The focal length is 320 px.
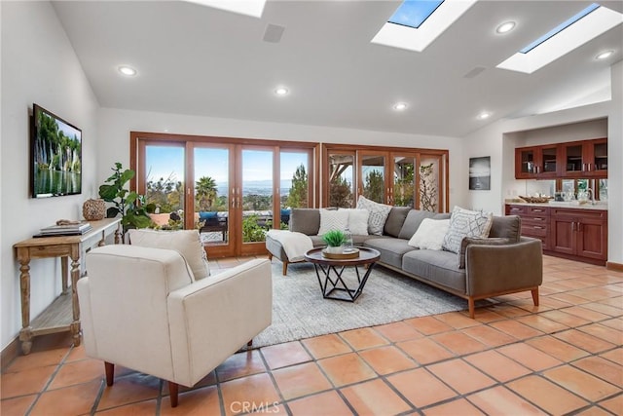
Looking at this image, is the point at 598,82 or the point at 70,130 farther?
the point at 598,82

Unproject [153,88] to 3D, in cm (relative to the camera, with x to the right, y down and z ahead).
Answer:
(-209, -158, 423)

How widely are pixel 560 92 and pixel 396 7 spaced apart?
3.90 metres

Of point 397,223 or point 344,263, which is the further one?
point 397,223

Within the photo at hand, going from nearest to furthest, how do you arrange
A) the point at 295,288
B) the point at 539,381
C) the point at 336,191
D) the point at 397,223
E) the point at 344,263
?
the point at 539,381 < the point at 344,263 < the point at 295,288 < the point at 397,223 < the point at 336,191

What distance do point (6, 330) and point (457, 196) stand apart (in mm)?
7272

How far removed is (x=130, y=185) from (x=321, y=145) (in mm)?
3202

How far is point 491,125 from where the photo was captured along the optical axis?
6.38 m

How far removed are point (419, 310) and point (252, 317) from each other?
1651mm

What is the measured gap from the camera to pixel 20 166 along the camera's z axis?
87.2 inches

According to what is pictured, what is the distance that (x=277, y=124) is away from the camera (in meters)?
5.58

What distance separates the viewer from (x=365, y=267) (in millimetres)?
4465

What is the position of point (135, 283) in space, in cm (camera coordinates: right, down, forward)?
(-86, 37, 156)

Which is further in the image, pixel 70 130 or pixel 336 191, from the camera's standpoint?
pixel 336 191

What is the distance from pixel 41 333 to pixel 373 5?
3797 millimetres

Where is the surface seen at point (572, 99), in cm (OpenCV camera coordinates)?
(457, -189, 560)

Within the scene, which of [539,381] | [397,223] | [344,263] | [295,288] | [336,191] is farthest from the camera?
[336,191]

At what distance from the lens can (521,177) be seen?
6.22 m

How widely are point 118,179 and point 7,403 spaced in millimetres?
2998

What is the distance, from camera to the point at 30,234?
2344 mm

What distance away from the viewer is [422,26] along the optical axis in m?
3.78

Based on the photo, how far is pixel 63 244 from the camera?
2.23m

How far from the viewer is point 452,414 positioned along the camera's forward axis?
5.18 feet
